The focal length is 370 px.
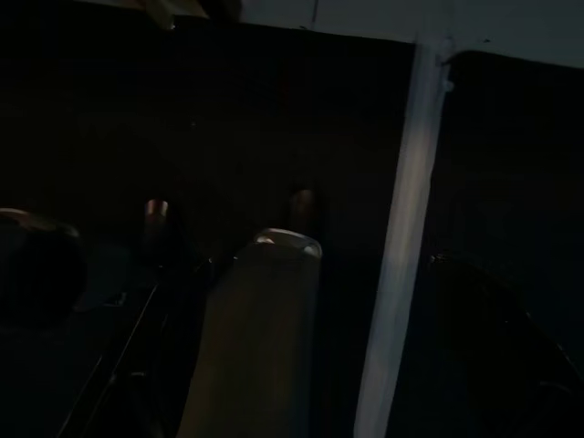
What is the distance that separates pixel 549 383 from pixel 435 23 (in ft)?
2.145

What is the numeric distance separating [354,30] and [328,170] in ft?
0.759

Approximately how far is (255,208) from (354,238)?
18.0 centimetres

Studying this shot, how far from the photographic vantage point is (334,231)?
0.640 m

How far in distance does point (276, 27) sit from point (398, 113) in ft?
0.814

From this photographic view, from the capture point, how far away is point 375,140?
618 mm

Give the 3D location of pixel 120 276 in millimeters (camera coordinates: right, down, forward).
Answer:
(-217, 80, 463)

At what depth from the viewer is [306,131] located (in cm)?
62.3

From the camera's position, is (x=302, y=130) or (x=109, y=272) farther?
(x=302, y=130)

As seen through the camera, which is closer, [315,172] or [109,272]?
[109,272]

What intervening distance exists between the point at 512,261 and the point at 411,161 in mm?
244

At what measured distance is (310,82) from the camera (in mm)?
615

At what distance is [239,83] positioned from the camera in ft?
2.043

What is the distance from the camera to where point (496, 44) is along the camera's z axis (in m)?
0.590

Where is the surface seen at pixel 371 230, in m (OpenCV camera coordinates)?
(0.135, 0.029, 0.635)

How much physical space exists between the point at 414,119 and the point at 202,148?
0.363 metres

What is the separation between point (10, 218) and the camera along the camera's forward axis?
321mm

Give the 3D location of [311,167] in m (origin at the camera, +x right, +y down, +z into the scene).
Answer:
(0.031, -0.079, 0.629)

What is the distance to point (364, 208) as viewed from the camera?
631 mm

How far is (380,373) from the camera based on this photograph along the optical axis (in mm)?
666

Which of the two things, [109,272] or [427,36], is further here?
[427,36]
